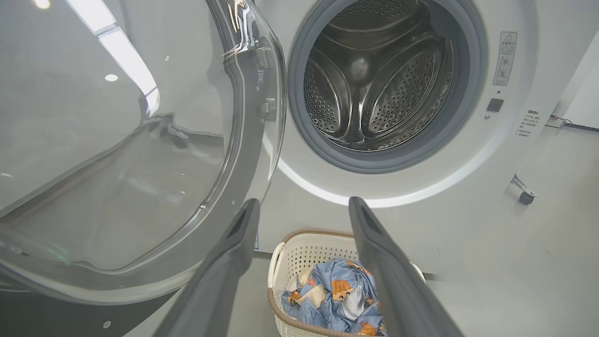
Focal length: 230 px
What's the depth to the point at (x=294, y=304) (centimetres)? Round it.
It's roughly 47 centimeters from the lens.
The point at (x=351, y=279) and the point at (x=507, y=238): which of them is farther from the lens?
I think the point at (x=507, y=238).
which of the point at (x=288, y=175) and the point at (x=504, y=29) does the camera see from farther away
It would be the point at (x=288, y=175).
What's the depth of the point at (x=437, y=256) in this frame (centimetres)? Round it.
Maybe 53 centimeters.
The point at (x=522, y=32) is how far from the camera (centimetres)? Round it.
Roughly 30 centimeters.
